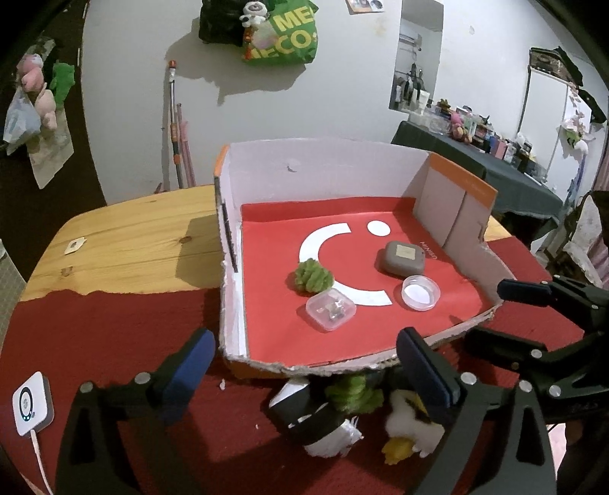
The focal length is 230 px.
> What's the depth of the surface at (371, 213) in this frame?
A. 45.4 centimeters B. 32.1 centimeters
B
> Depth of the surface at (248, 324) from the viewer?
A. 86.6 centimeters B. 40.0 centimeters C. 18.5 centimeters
C
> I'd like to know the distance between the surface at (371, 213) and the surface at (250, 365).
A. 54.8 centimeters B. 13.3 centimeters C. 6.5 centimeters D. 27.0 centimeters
D
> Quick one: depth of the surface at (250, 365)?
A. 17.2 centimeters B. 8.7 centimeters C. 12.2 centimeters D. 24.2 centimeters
C
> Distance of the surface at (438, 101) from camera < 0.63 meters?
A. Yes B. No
B
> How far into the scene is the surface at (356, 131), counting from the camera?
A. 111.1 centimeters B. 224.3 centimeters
A
